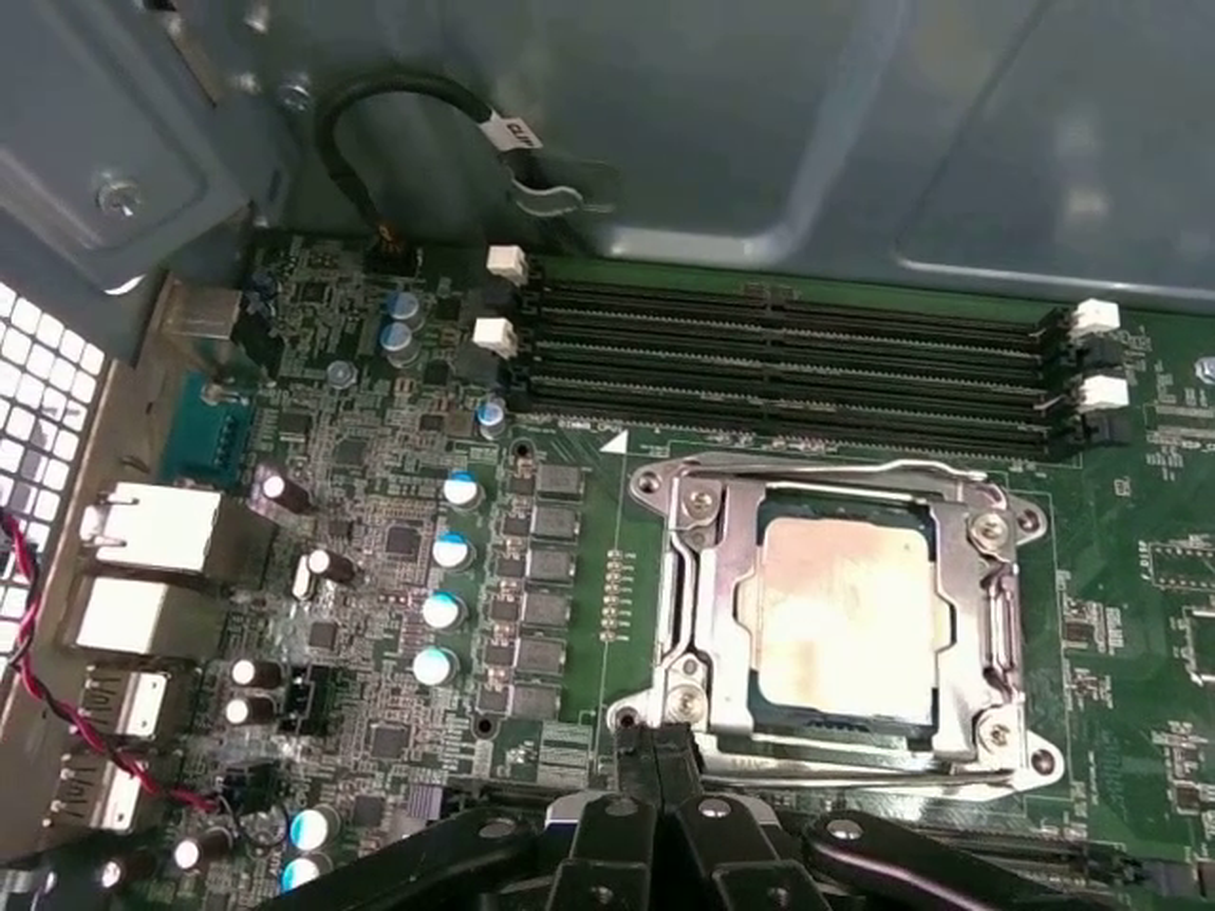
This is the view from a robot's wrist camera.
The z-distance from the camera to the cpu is 17.0 centimeters.
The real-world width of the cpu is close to 4.4 centimeters.
